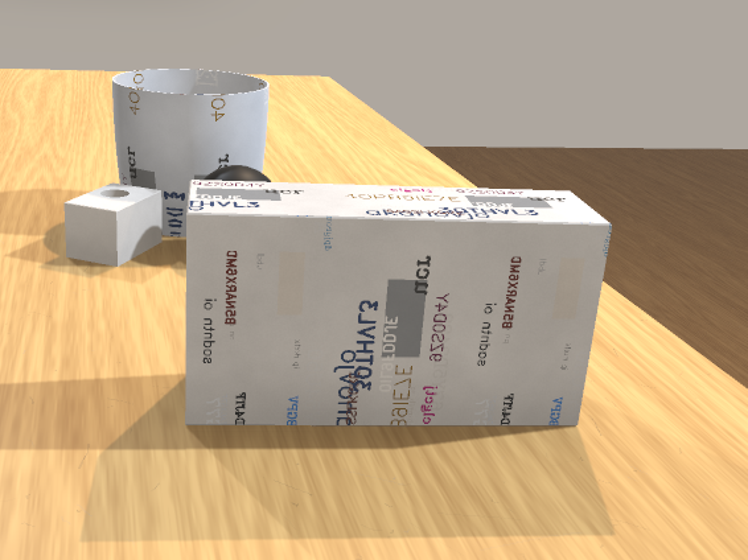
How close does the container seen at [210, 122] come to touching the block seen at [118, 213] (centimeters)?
1cm
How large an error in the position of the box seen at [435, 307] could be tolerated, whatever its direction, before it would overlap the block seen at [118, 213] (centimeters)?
18cm
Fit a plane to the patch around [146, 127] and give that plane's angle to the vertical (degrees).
2 deg
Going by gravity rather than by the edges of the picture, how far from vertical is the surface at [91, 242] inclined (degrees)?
0 deg
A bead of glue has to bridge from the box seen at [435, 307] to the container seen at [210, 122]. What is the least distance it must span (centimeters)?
23cm
